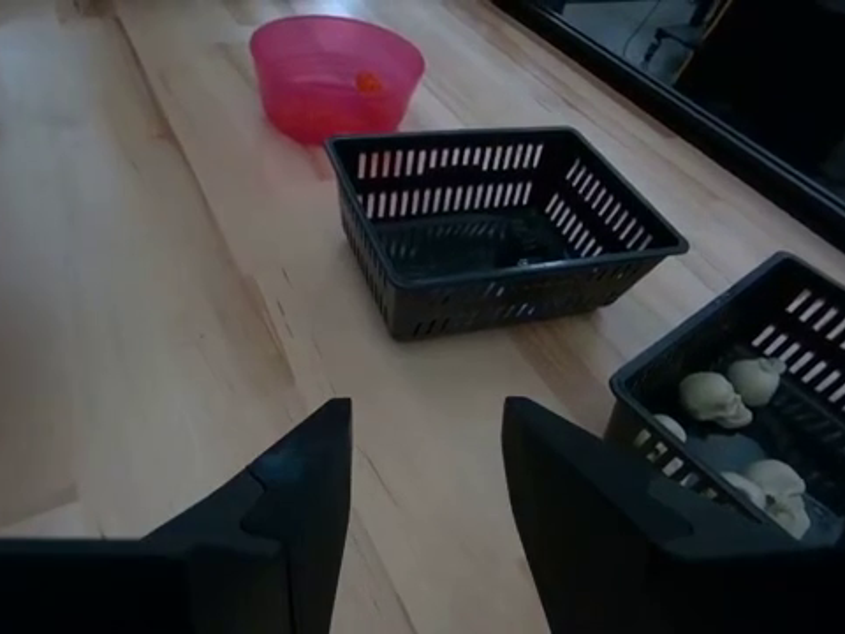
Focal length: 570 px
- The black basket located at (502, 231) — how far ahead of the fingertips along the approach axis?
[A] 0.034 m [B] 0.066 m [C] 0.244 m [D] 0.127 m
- C
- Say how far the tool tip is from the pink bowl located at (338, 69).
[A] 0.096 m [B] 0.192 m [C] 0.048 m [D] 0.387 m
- D
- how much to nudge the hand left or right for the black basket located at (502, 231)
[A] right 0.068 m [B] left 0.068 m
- A
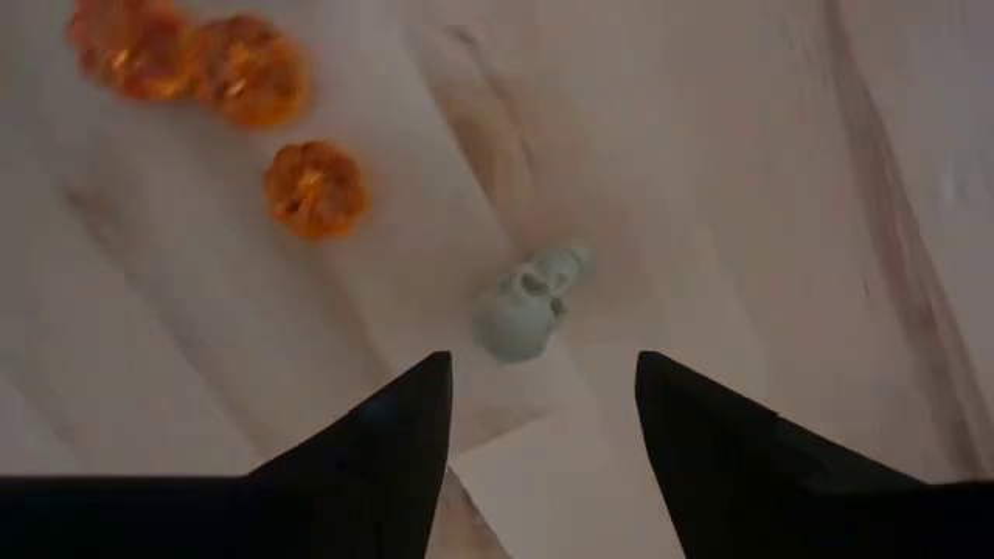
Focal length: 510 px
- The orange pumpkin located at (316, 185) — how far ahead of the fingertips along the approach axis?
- 0.019 m
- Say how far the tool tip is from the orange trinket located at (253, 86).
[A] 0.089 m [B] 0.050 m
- A
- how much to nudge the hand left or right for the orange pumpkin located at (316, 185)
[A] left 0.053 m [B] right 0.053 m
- A
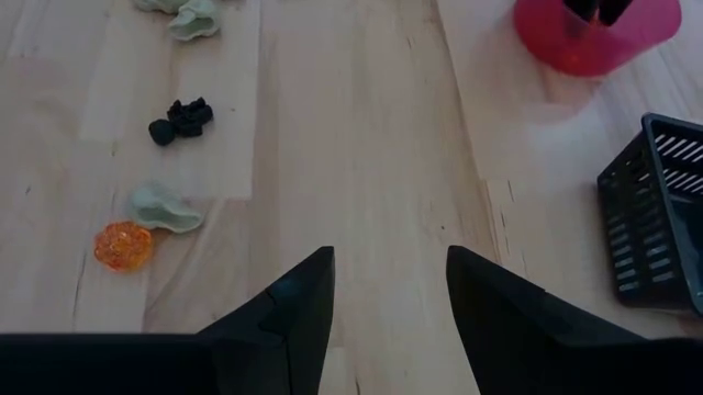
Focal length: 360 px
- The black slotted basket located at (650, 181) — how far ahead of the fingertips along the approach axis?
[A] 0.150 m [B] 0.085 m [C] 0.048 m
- B
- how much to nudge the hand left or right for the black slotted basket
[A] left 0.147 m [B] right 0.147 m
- B
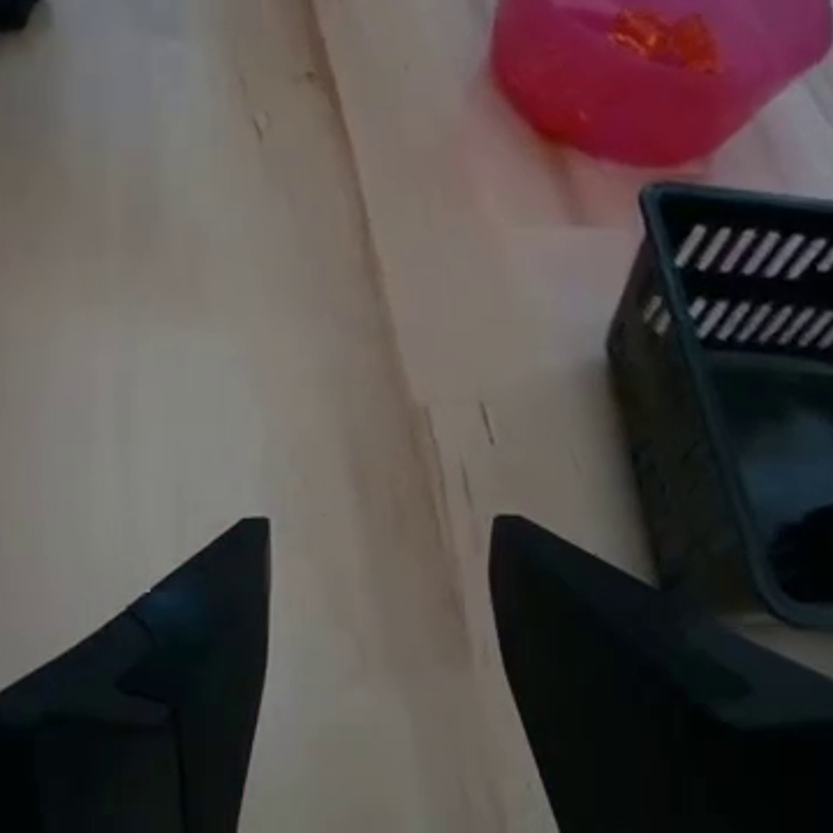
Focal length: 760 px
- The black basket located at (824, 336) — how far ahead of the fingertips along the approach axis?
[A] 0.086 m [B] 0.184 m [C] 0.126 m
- C
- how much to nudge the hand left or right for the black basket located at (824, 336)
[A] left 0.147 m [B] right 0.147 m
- B
